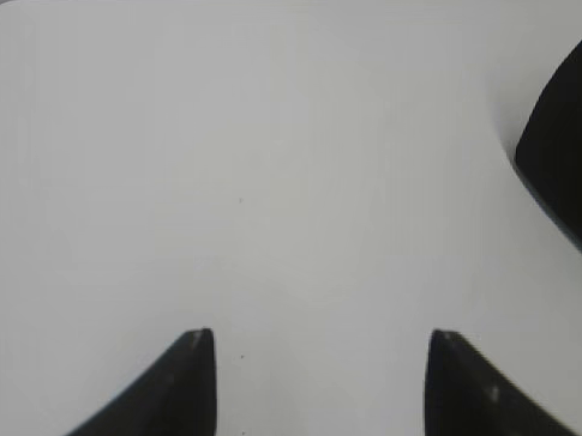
Prompt: Which would the camera see as farther away: the spot at (x=259, y=297) or the spot at (x=209, y=90)?
Response: The spot at (x=209, y=90)

Prompt: How far does the camera sit from the spot at (x=444, y=254) in inches?
Response: 16.4 in

Prompt: please estimate depth for the spot at (x=309, y=344)
Measure in inches.
Response: 14.4 in

Prompt: Depth of the spot at (x=479, y=182) from the viewer in inches?
Response: 18.4 in

Prompt: Which is nearer to the camera, would you say: the spot at (x=115, y=153) or the spot at (x=285, y=337)?
Response: The spot at (x=285, y=337)

